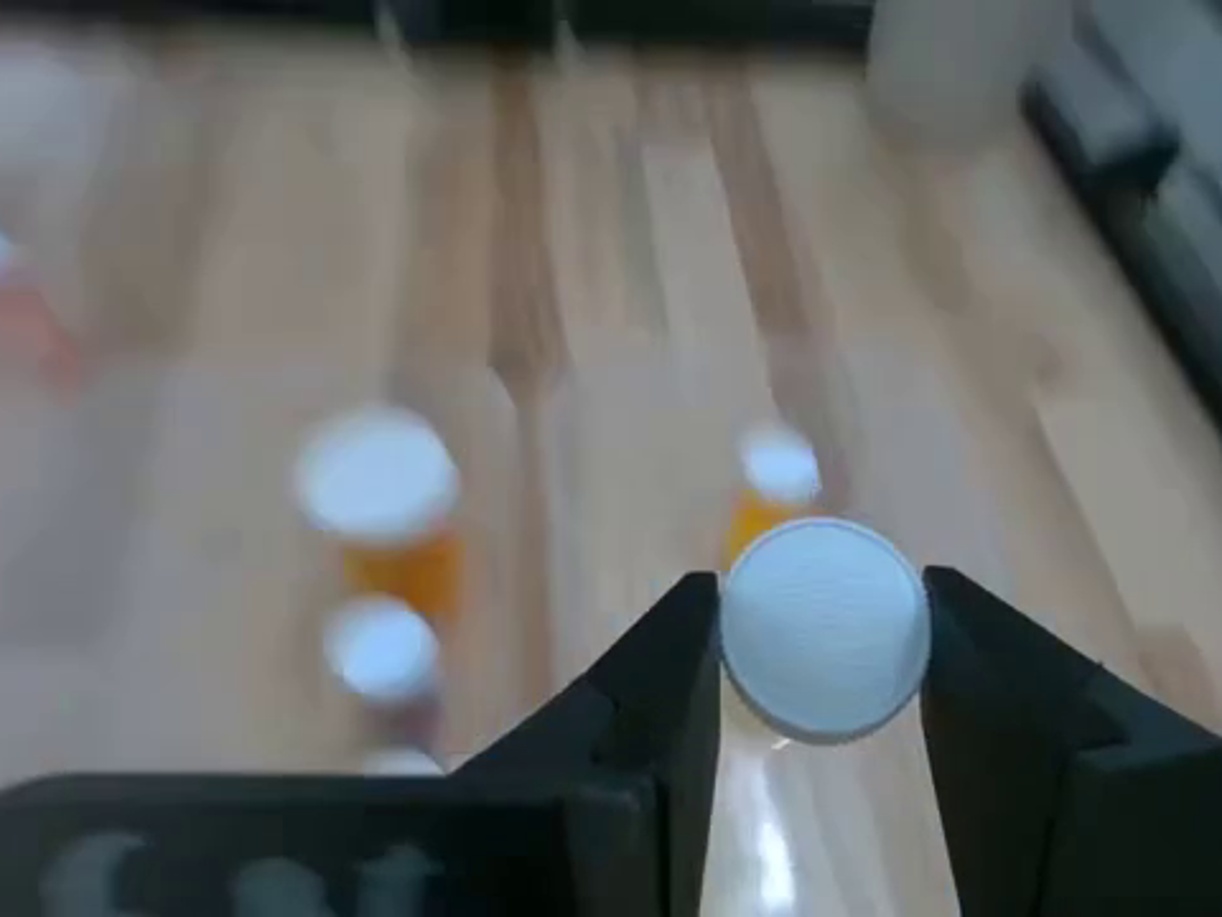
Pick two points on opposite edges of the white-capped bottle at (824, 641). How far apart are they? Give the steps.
Real span ~ 2.6 cm
Edges: (824, 518), (824, 742)
Apparent span = 742 - 518 = 224 px
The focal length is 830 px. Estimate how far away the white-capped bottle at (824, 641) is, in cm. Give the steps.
Distance from the camera = focal length * real span / apparent span = 830 * 2.6 / 224 = 9.6 cm
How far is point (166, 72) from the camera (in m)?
0.49
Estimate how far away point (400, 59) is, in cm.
53.2
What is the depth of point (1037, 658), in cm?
7.5
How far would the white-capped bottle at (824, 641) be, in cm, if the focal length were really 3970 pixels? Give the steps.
Distance from the camera = focal length * real span / apparent span = 3970 * 2.6 / 224 = 46.1 cm
